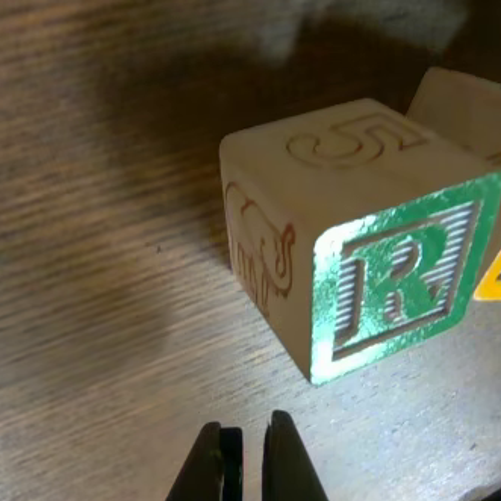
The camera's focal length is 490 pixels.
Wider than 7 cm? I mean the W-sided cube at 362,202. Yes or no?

No

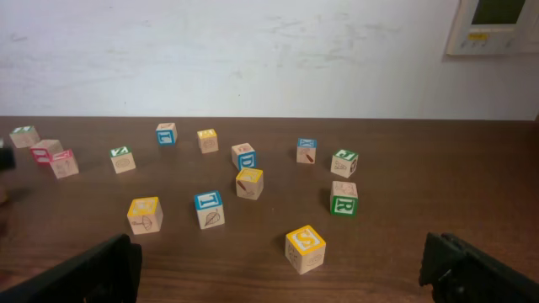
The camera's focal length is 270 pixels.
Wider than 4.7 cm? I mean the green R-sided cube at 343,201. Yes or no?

No

